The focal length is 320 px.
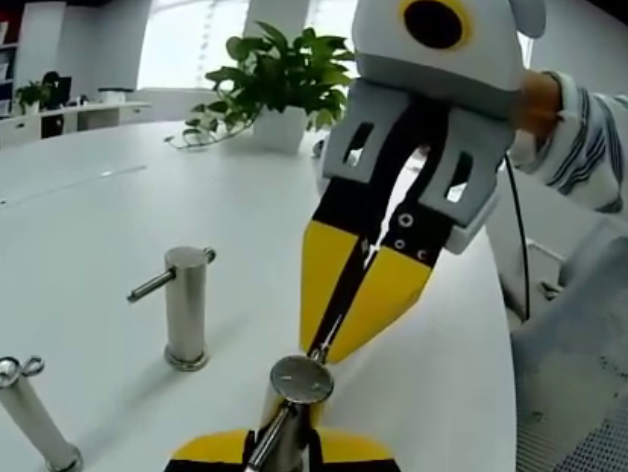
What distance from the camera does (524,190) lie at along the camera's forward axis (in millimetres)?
1810

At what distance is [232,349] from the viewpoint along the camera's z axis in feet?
0.577

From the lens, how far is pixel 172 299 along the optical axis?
13.6cm

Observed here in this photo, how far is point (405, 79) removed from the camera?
5.27 inches

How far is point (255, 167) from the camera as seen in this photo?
609mm

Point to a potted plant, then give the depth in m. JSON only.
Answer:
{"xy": [279, 79], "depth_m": 0.712}

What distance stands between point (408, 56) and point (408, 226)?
75mm

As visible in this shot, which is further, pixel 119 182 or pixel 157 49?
pixel 157 49

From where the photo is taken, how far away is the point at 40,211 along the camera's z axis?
27.7 cm

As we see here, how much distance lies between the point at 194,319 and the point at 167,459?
0.069 meters

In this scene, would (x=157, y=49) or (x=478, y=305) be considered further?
(x=157, y=49)

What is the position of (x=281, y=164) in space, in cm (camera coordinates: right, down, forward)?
(-6.8, -15.7, 69.0)

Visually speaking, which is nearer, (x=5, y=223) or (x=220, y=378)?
(x=220, y=378)

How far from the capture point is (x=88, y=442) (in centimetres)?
9.4

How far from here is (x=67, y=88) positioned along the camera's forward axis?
2.364 meters

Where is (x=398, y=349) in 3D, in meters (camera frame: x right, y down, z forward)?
(0.061, 0.078, 0.213)

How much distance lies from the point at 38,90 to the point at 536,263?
3876mm

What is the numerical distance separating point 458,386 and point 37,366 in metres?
0.235
